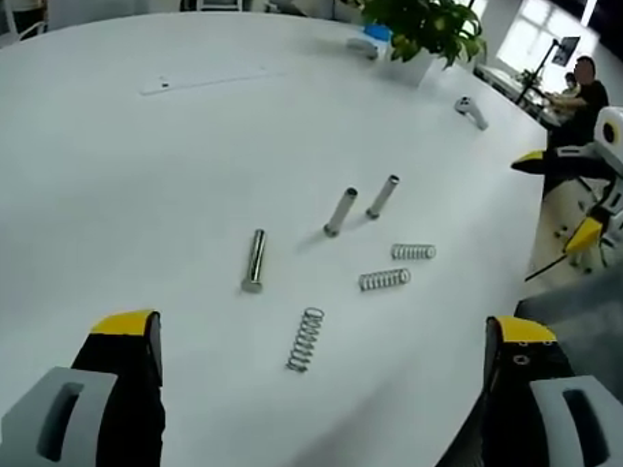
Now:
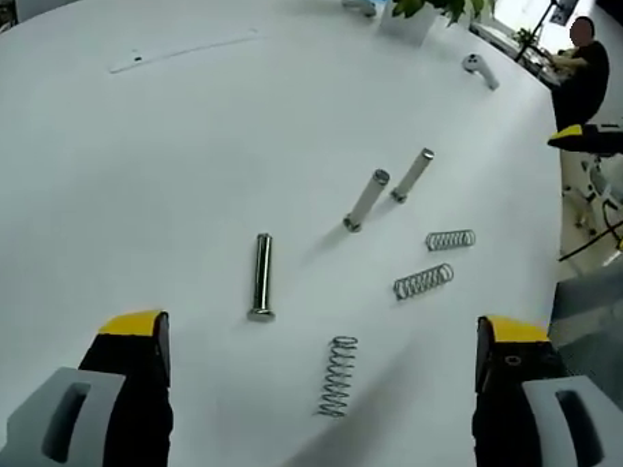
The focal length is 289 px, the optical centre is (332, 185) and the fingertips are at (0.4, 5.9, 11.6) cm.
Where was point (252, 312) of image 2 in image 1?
[245, 281]
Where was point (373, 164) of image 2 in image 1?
[349, 183]
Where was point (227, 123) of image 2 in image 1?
[238, 146]
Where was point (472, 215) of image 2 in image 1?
[436, 233]
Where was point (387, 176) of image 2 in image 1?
[355, 193]
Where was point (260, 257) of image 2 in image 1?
[256, 245]
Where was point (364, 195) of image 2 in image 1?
[339, 208]
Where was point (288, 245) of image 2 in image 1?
[278, 241]
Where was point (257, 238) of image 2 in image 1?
[255, 232]
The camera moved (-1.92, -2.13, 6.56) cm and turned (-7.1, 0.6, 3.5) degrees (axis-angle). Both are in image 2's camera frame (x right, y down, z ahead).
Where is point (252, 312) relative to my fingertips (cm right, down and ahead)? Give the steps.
In image 1: (245, 281)
Lens distortion: large, but it mostly cancels out here
With the camera's turn undone = (245, 281) rotated by (7.1, -0.6, -3.5) degrees = (249, 248)
Disparity in y = 248 - 312 = -64 px
Pixels from centre = 248 - 185 = 63 px
Depth = (focal length * move down - pixels from centre * move ahead) / disparity = (289 * (-2.13) - 63 * 6.56) / (-64) = (-615.57 - 413.28) / (-64) = -1028.85 / (-64) = 16.1 cm
Right of the camera ≈ -4.9 cm
Down from the camera ≈ 7.8 cm
Offset = (right, down, depth) - fingertips = (-4.9, 7.8, 16.1) - (0.4, 5.9, 11.6) = (-5.3, 1.9, 4.5) cm
Is that point where the fingertips would close? no
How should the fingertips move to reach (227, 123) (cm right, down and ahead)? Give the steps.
In image 1: (238, 146)
Lens distortion: small
With the camera's turn undone = (238, 146) rotated by (7.1, -0.6, -3.5) degrees = (229, 115)
Disparity in y = 115 - 123 = -8 px, too small to triangulate
Depth by eye ≈ 27.2 cm
Right of the camera ≈ -10.5 cm
Down from the camera ≈ -6.2 cm
Offset = (right, down, depth) - fingertips = (-10.5, -6.2, 27.2) - (0.4, 5.9, 11.6) = (-10.9, -12.1, 15.6) cm
Is that point where the fingertips would close? no
